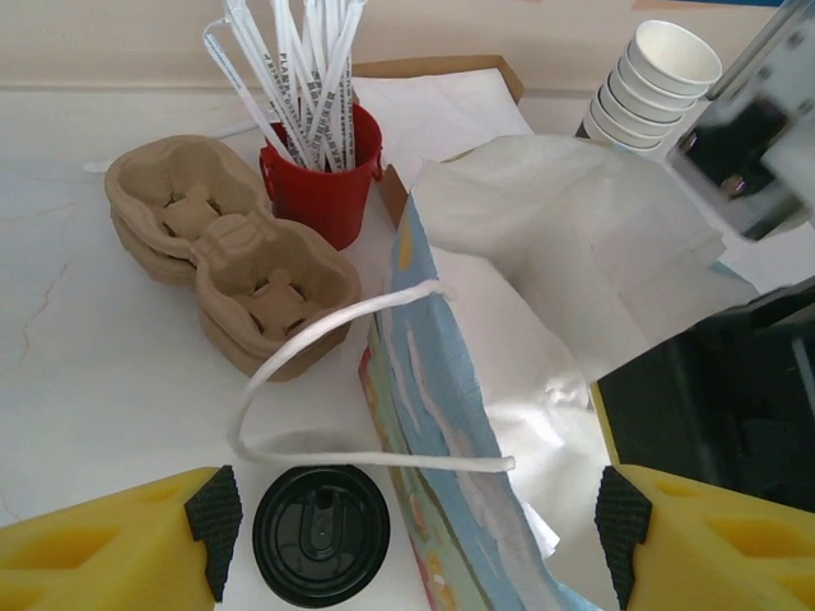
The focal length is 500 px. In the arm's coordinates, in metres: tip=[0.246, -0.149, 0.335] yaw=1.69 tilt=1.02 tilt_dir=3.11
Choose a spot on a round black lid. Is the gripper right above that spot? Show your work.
Round black lid: pixel (321, 535)
Where the gripper would land: (319, 576)
Gap right in the image ≈ 0.000 m
Gap up in the image ≈ 0.025 m
Image right, in the arm's axes = (cos(yaw), sin(yaw)) = (cos(1.69), sin(1.69)) = (-0.119, 0.993)
Image up, in the arm's axes = (-sin(yaw), cos(yaw)) = (-0.993, -0.119)
Move = gap right · image right + gap up · image up = 0.000 · (-0.119, 0.993) + 0.025 · (-0.993, -0.119) = (-0.025, -0.003) m
New position = tip + move = (0.246, -0.149) + (-0.025, -0.003) = (0.221, -0.152) m
Length of the move = √((-0.025)² + (-0.003)²) = 0.025 m
Lined up (within 0.02 m)? 0.025 ≥ 0.02, so no
